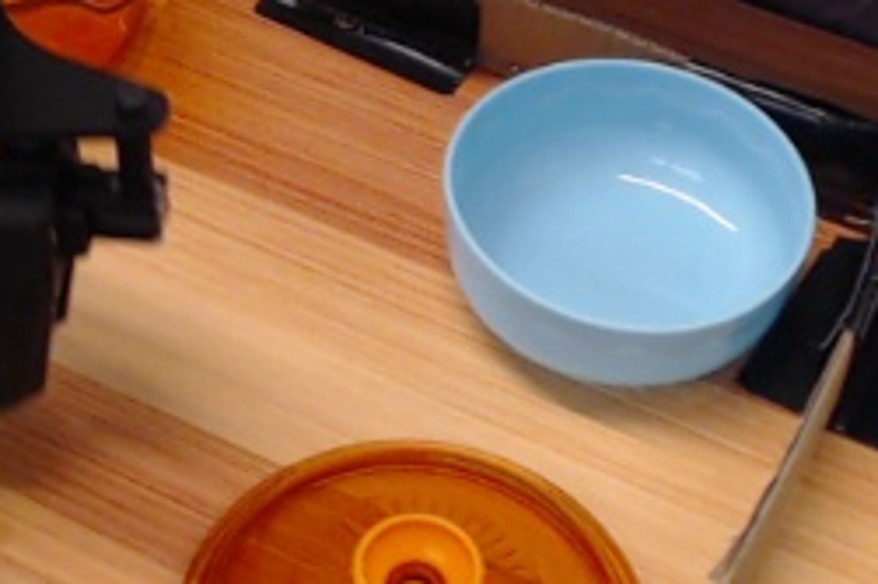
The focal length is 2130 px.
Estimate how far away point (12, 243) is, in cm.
37.1
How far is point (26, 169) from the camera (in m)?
0.37
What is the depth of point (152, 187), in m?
0.38
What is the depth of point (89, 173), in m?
0.38
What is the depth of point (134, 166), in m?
0.37
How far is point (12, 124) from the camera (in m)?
0.36
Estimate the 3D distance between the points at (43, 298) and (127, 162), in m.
0.03
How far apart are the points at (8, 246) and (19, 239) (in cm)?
0.3
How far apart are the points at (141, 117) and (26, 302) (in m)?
0.04
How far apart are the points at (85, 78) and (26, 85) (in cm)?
1.0
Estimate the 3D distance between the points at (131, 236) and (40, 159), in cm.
2.2
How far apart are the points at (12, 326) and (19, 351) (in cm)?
0.7
